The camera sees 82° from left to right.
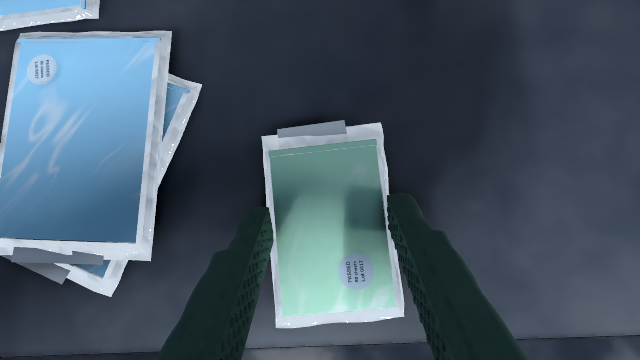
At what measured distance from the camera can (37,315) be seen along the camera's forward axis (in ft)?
0.603

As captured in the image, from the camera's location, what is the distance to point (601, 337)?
163 millimetres

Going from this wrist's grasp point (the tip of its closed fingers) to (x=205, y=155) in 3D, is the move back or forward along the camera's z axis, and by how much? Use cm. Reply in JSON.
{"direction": "forward", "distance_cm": 2.1}

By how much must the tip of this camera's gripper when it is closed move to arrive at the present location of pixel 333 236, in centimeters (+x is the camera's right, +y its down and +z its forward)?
(0.2, 0.9, -0.2)

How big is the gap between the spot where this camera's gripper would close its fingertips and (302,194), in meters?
0.016

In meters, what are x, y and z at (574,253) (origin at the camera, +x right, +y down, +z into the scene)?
(0.118, 0.034, 0.169)

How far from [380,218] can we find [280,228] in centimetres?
4.6

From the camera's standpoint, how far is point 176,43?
0.198 m

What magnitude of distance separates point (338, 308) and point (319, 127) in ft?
0.275

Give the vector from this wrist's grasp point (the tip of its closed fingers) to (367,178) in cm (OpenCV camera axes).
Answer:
(1.8, -1.8, 0.1)

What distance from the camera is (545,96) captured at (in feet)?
0.590

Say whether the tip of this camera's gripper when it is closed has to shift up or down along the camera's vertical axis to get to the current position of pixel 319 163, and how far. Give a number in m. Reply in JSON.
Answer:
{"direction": "up", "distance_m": 0.025}

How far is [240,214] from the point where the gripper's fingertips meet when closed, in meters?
0.047

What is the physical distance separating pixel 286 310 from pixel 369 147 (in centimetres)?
8.3

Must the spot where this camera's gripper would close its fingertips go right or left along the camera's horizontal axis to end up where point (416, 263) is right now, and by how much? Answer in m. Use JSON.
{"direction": "right", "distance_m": 0.025}

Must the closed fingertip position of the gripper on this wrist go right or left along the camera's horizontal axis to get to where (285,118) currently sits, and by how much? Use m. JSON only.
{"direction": "left", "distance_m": 0.022}

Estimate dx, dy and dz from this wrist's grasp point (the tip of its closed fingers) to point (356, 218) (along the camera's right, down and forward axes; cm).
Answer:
(1.2, 0.0, -0.1)

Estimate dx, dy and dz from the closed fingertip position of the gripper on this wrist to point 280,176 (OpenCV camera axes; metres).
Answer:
(-0.023, -0.019, 0.004)

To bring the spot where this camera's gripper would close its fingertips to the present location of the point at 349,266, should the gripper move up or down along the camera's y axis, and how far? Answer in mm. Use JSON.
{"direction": "down", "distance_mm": 22}

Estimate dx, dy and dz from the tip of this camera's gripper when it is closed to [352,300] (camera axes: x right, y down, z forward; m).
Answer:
(0.010, 0.036, -0.006)
